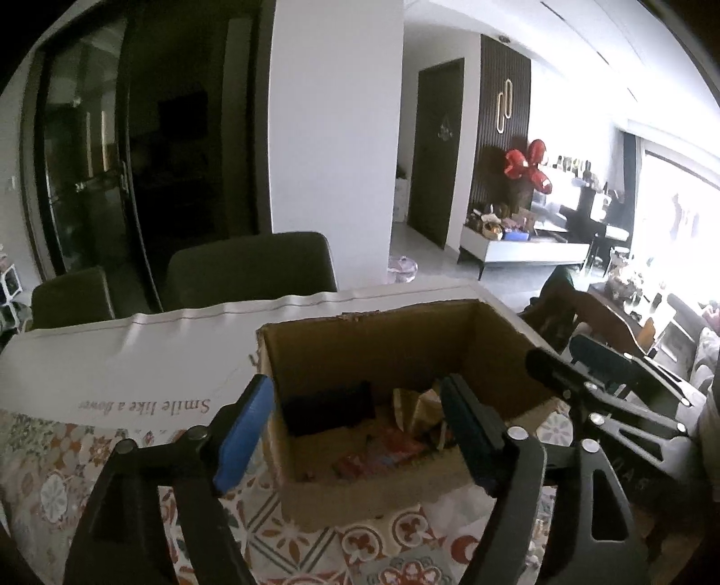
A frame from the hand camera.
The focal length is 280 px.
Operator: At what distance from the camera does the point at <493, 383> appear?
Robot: about 27.0 cm
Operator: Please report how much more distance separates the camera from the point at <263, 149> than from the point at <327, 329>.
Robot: about 74.8 cm
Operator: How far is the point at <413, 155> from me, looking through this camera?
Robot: about 305.4 cm
